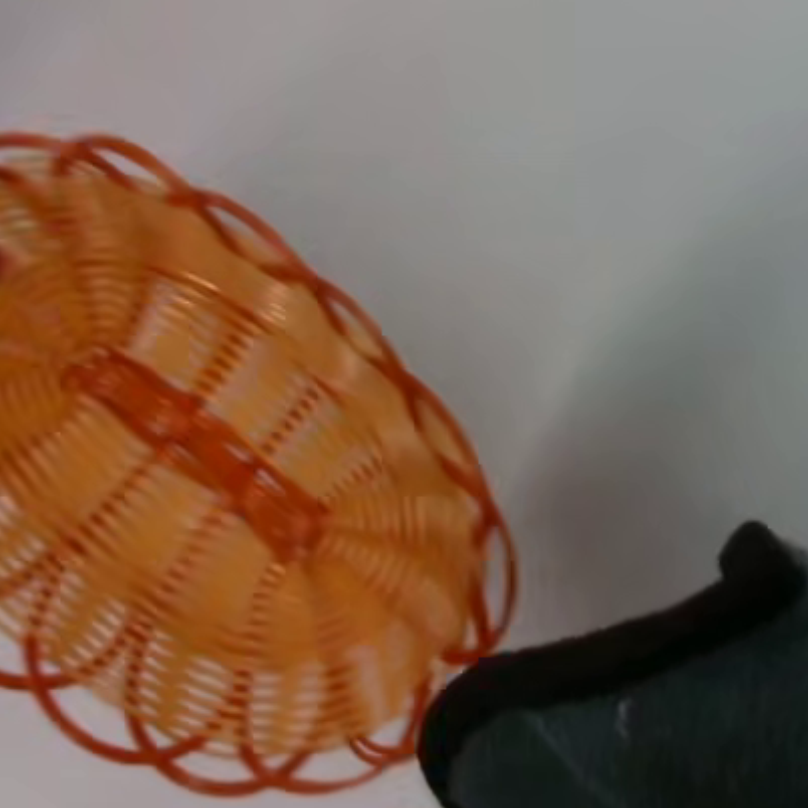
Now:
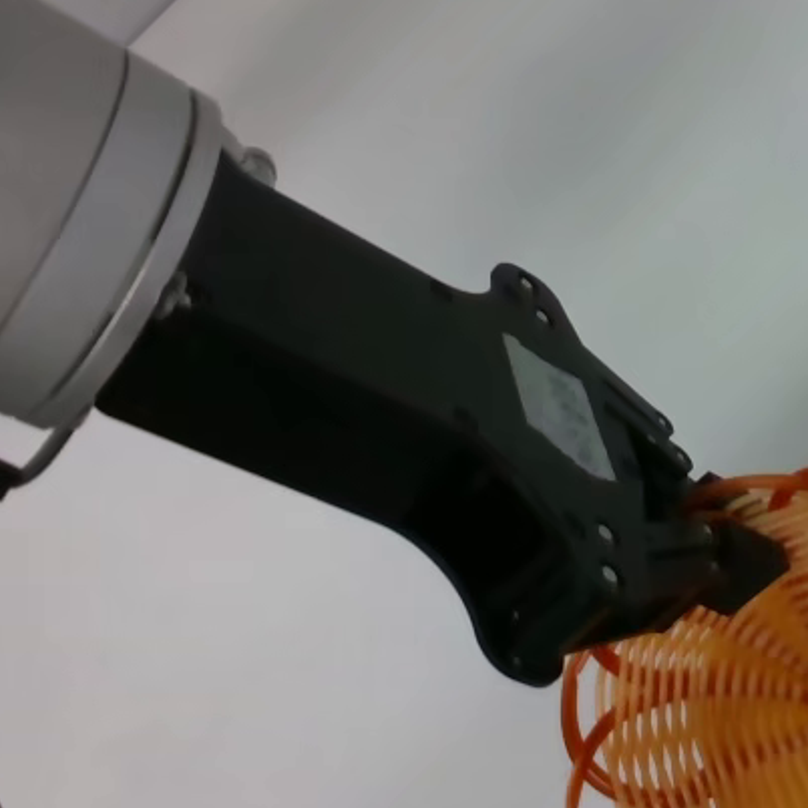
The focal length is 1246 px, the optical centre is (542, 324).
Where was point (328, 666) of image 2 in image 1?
out of view
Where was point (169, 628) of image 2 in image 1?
out of view
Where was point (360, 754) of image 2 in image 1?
out of view
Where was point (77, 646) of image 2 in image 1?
out of view
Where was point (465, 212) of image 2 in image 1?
out of view
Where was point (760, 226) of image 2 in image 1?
[110, 74]
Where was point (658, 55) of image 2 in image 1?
out of view
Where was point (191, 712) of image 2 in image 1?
out of view
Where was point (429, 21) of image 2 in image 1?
out of view
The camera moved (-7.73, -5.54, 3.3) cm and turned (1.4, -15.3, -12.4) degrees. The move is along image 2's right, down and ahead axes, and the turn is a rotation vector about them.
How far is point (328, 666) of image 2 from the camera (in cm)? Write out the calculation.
Match in image 1: out of view, so can't triangulate
Estimated depth ≈ 41.2 cm
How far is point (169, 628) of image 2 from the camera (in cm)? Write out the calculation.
Match in image 1: out of view, so can't triangulate
Estimated depth ≈ 44.0 cm
